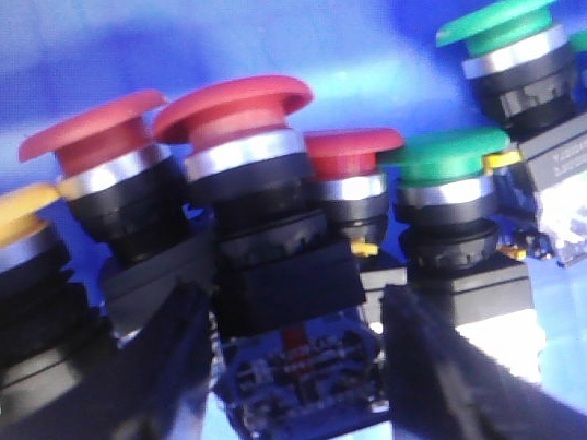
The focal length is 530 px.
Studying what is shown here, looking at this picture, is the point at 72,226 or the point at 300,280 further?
the point at 72,226

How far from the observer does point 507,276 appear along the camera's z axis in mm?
155

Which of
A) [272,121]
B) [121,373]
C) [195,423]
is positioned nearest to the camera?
[121,373]

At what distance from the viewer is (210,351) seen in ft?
0.378

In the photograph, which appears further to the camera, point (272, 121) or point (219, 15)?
point (219, 15)

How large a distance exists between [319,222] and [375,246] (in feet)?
0.089

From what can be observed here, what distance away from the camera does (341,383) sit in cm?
11.8

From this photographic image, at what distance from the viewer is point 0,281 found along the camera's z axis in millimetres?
126

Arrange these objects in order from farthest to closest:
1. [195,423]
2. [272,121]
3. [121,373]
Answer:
[272,121] → [195,423] → [121,373]

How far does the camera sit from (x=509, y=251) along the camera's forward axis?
17.3cm

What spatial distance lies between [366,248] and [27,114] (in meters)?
0.103

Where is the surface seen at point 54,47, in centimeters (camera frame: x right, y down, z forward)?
(-6.8, -4.9, 15.2)

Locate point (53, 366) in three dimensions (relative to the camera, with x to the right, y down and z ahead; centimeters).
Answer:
(-5.9, 3.6, 13.3)

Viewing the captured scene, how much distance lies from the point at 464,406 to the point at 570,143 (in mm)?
109

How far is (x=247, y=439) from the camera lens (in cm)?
11.9

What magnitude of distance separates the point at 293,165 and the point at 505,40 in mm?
78

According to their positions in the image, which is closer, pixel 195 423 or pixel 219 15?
pixel 195 423

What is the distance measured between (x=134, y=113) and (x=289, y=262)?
0.051 m

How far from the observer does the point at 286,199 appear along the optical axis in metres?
0.122

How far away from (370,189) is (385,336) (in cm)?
4.3

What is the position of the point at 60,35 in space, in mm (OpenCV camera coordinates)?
(-66, -53, 152)

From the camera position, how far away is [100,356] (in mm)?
136

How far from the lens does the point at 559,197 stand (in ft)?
0.520
